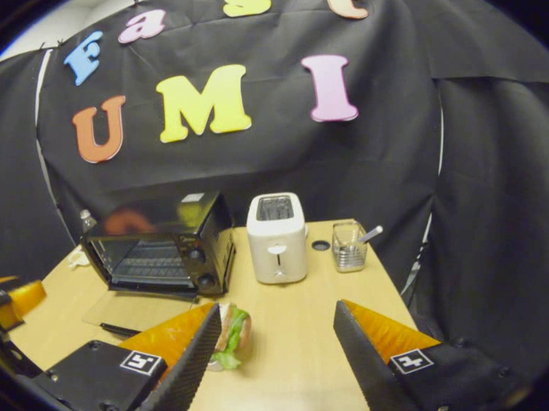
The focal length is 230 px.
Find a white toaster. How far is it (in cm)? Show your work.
Pixel: (278, 230)
Endpoints: (249, 241), (306, 235)
Size in pixels = sqrt((306 - 249)**2 + (241 - 235)**2) = 57 px
Physical size ~ 11.7 cm
Depth = focal length * physical size / size in pixels = 230 * 11.7 / 57 = 47.2 cm
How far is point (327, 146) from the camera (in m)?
0.741
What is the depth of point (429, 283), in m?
0.810
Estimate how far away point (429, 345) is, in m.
0.070
